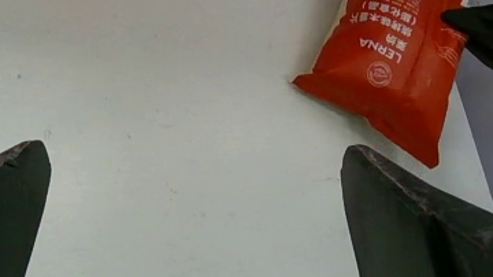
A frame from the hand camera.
For alignment with the red chip bag seen at x=388, y=62, the direction of travel is right.
The gripper's remaining advance to be level with the red chip bag seen at x=388, y=62 is 11.7 inches.
